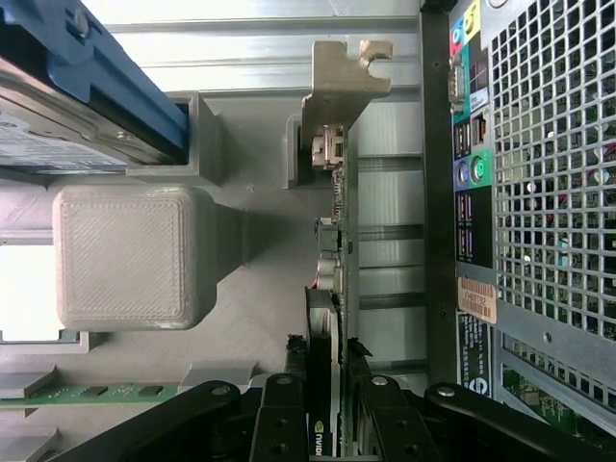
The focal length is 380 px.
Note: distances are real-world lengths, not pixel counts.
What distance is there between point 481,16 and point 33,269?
254 millimetres

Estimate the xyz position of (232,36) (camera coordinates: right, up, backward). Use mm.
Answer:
(-43, 115, -218)

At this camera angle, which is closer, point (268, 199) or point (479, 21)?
point (479, 21)

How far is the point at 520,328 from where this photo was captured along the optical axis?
152 mm

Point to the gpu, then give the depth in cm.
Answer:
(338, 241), 15.0 cm

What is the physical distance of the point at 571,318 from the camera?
0.406ft

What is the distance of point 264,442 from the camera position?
0.247ft

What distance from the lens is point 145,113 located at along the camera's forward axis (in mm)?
135

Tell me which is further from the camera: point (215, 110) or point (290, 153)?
point (215, 110)

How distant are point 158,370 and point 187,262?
0.169 m

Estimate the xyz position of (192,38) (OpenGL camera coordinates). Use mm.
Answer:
(-66, 114, -217)

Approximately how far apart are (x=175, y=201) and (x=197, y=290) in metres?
0.019

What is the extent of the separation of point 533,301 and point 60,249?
153 mm

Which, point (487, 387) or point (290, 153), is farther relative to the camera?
point (487, 387)

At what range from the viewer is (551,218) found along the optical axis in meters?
0.132

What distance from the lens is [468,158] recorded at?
0.189 meters

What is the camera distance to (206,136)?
19.1 centimetres

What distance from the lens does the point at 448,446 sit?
0.094m
